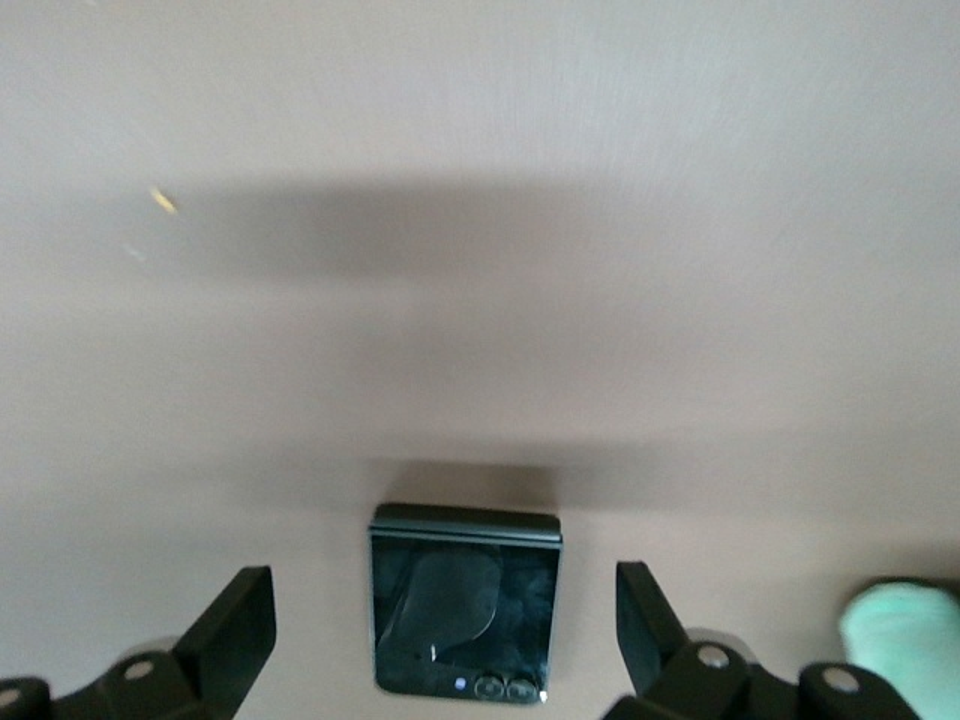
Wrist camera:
Question: Estimate how much forward motion is left before the fingertips draw level with the black folded phone at <467, 602>. I need it in millimeters.
Answer: 50 millimetres.

Question: With a tolerance of 17 millimetres, is the gripper pointed at the black folded phone at <467, 602>?
Answer: No.

